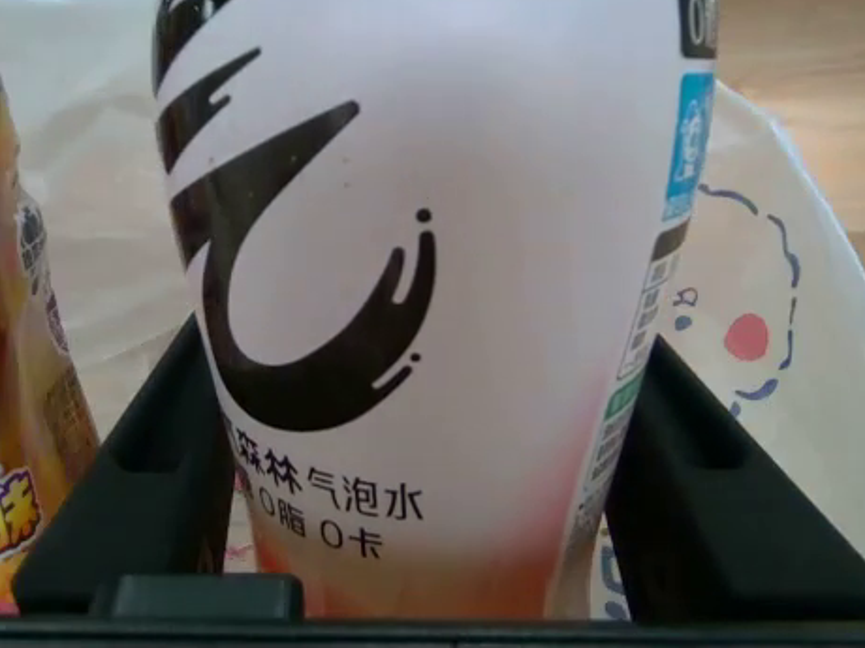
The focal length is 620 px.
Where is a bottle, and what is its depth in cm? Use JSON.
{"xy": [435, 124], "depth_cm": 5.3}
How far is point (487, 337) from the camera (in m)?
0.06
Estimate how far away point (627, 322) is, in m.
0.07
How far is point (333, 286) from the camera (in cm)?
6.2
